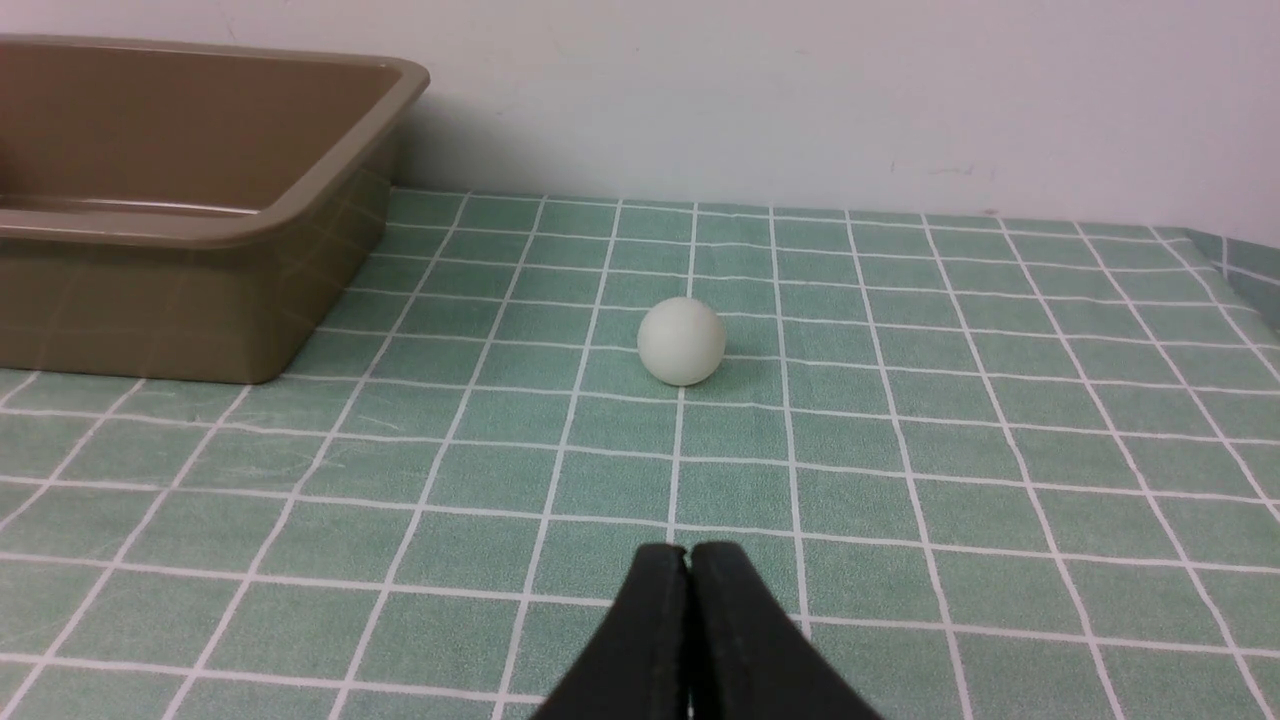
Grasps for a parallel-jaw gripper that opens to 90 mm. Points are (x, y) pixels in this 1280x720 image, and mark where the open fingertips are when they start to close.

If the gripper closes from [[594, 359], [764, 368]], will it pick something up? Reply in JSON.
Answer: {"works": true}

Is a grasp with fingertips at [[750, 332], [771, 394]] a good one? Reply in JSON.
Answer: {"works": false, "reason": "misses"}

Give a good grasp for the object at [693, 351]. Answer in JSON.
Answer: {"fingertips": [[608, 361], [750, 367]]}

